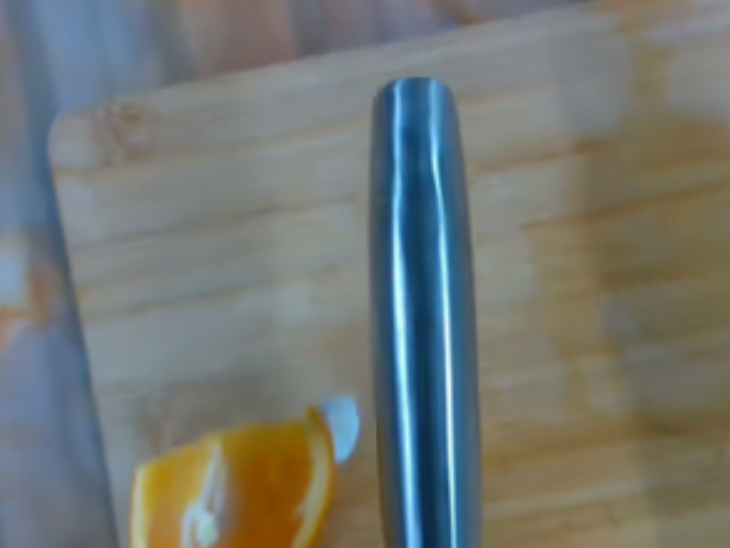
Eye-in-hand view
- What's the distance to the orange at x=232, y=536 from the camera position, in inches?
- 10.7 in.
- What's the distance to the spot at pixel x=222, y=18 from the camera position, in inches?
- 13.1 in.
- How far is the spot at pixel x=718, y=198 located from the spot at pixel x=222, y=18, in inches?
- 5.9 in.
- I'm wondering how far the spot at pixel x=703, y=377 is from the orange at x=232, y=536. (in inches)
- 5.1 in.
